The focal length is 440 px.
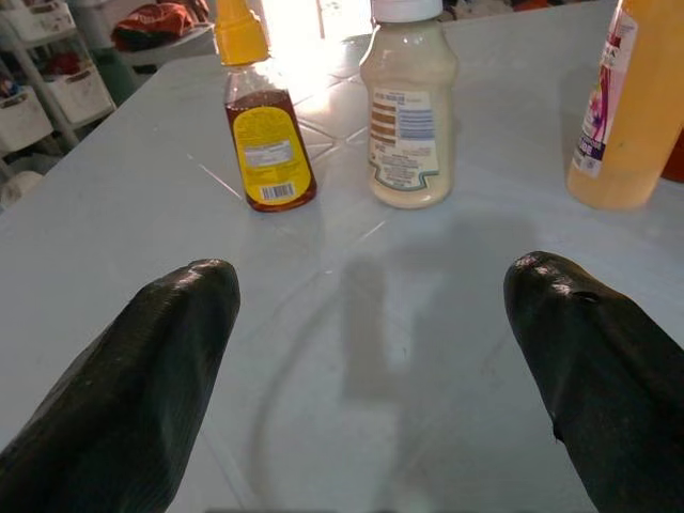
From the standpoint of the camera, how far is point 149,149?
462 millimetres

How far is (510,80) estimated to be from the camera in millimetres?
473

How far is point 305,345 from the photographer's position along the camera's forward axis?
0.236 metres

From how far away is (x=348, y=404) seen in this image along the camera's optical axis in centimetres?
20.7

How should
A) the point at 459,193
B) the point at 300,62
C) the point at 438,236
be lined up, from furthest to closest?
the point at 300,62 > the point at 459,193 > the point at 438,236

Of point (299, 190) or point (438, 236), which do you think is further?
point (299, 190)

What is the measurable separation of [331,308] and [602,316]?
0.192 m

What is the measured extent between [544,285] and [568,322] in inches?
0.50

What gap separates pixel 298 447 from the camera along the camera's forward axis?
0.195 metres

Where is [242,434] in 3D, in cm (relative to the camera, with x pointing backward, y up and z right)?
(-20.2, -8.2, -4.8)

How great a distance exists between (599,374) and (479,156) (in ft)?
1.036

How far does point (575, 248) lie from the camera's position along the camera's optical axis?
0.265 metres

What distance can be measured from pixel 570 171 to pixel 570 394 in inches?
10.70

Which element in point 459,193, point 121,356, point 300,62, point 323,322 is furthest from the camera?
point 300,62

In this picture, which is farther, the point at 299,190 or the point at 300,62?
the point at 300,62

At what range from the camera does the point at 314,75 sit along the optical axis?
1.864 feet

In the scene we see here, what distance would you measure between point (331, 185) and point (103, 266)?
0.595ft

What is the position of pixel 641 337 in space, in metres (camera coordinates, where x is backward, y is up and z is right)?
(-0.065, -0.012, 0.045)

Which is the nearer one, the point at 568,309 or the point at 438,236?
the point at 568,309

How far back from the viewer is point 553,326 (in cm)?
8.0

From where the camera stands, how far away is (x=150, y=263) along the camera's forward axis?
0.309m

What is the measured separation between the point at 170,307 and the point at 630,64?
0.888 feet

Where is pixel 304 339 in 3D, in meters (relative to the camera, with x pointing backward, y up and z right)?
(-0.239, -0.045, -0.022)
